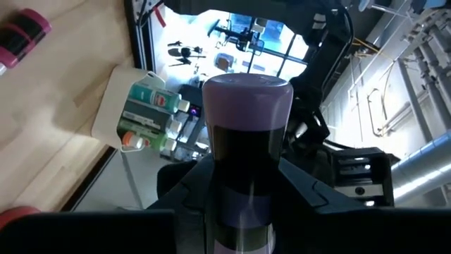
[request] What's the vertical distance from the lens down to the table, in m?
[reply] 0.320 m.
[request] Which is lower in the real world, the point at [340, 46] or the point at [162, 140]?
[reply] The point at [162, 140].
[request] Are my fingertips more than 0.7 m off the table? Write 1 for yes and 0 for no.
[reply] 0.
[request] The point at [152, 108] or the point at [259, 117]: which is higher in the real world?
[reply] The point at [259, 117].
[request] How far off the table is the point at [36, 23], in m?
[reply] 0.034 m.
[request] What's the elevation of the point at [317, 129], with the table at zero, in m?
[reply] 0.403 m.
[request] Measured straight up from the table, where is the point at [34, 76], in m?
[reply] 0.000 m.
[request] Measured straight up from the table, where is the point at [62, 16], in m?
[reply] 0.000 m.
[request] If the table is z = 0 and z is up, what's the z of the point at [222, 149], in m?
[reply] 0.315 m.
